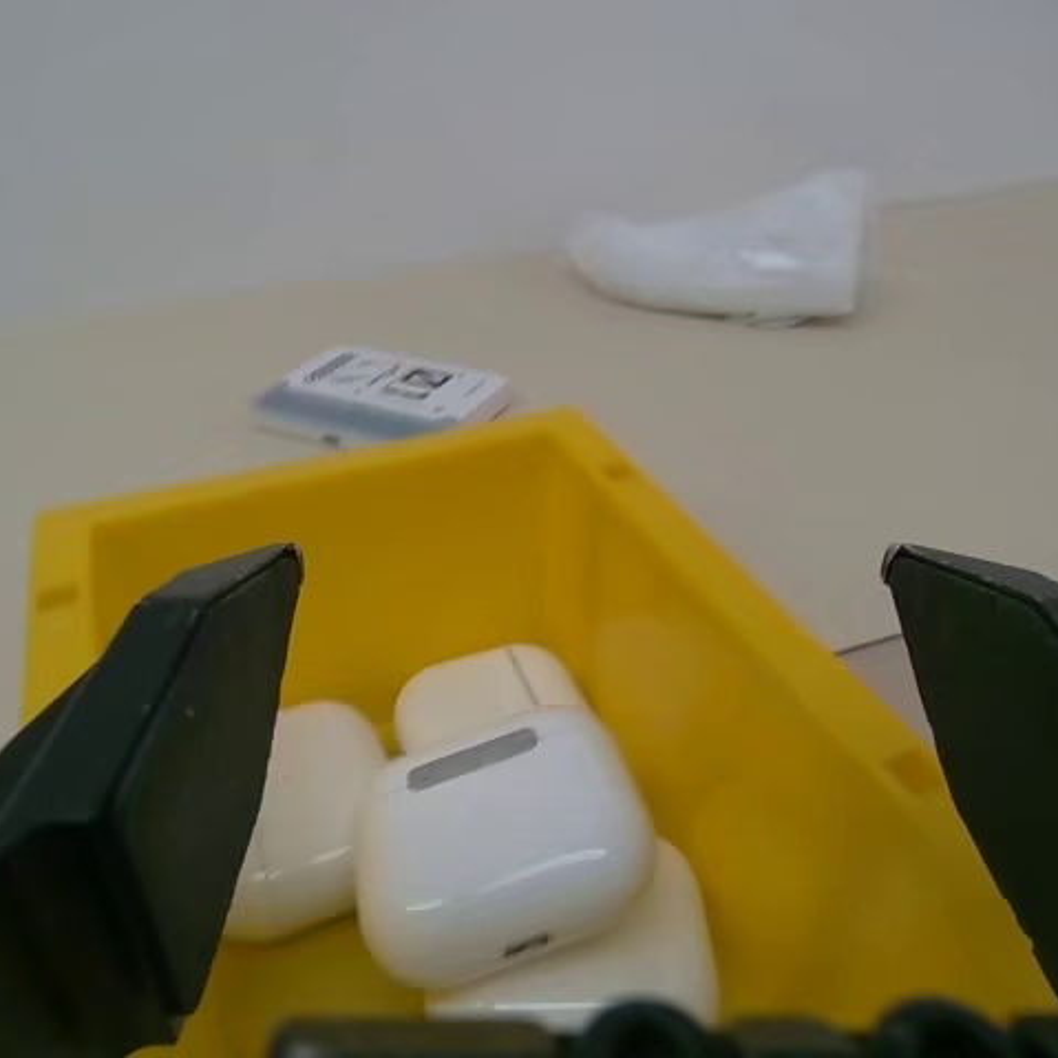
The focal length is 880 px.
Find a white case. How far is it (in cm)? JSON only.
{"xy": [504, 849], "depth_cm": 14.5}
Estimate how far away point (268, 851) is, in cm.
16.6
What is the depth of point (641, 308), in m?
0.47
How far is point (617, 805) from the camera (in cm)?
15.1
